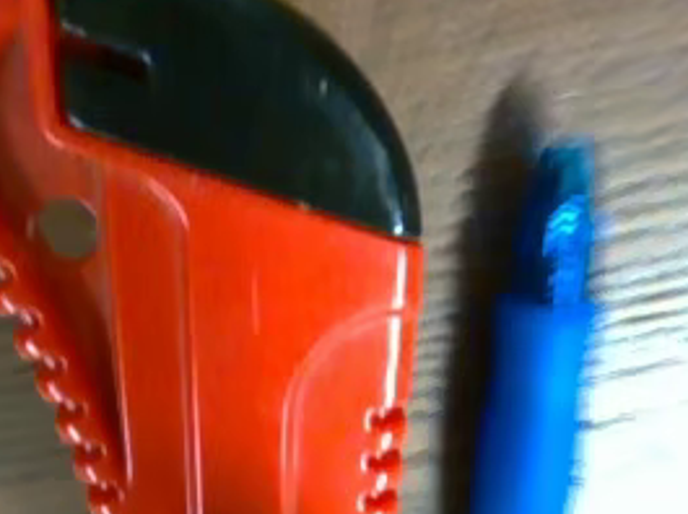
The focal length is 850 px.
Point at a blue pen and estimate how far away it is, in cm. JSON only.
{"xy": [541, 312], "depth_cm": 9.3}
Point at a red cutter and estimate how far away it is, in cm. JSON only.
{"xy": [133, 89], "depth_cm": 6.2}
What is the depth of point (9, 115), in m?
0.07
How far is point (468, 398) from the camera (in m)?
0.11
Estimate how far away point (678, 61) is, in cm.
9.1
